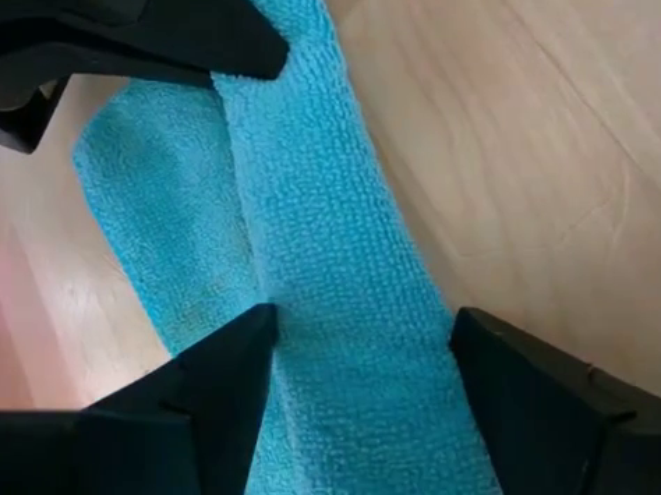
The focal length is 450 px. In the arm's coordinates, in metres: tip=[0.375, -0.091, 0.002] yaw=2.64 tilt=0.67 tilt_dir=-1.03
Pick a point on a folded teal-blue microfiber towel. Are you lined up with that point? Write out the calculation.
Folded teal-blue microfiber towel: pixel (324, 275)
Spot straight below the gripper: (369, 329)
Offset right in the image ≈ -0.010 m
Offset up in the image ≈ 0.013 m
Image right, in the arm's axes = (cos(yaw), sin(yaw)) = (cos(2.64), sin(2.64)) = (-0.877, 0.481)
Image up, in the arm's axes = (-sin(yaw), cos(yaw)) = (-0.481, -0.877)
Move = offset right × image right + offset up × image up = -0.010 × (-0.877, 0.481) + 0.013 × (-0.481, -0.877) = (0.003, -0.016) m
Goal = tip + move = (0.375, -0.091) + (0.003, -0.016) = (0.378, -0.107) m
Distance to move = √(0.003² + (-0.016)²) = 0.016 m
Lined up (within 0.02 m)? 0.016 < 0.02, so yes
